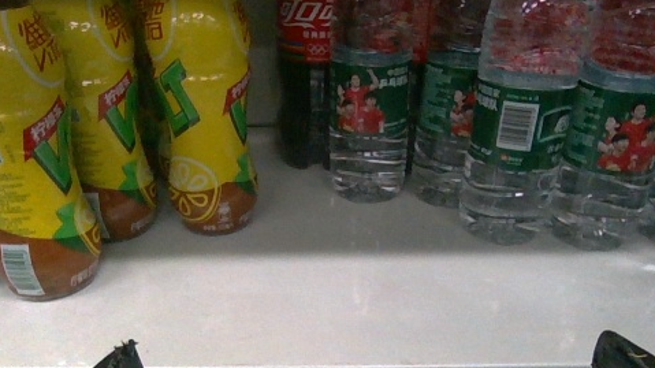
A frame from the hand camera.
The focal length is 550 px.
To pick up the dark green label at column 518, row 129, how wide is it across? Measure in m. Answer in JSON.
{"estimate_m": 0.058}
